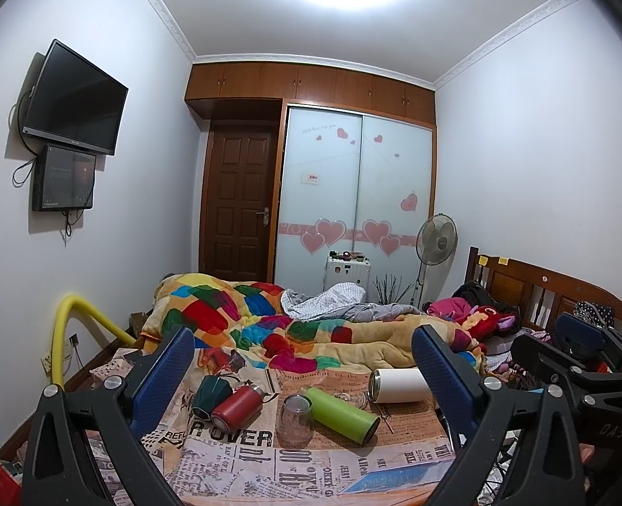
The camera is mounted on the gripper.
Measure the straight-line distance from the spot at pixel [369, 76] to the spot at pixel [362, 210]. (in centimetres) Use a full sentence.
The actual distance between the spot at pixel [369, 76] and the spot at pixel [362, 210] is close to 141.1 cm.
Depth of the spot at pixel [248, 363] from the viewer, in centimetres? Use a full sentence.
The range from the camera to the spot at pixel [248, 363] is 72.9 cm.
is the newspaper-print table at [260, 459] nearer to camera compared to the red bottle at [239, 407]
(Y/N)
Y
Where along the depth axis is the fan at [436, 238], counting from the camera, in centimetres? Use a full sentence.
Seen from the camera, the fan at [436, 238] lies at a depth of 192.4 cm.
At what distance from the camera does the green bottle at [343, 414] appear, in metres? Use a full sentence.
Along the camera's viewing axis, the green bottle at [343, 414] is 0.435 m out.
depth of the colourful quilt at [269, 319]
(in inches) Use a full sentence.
From the viewpoint of this photo, the colourful quilt at [269, 319] is 44.0 in away.
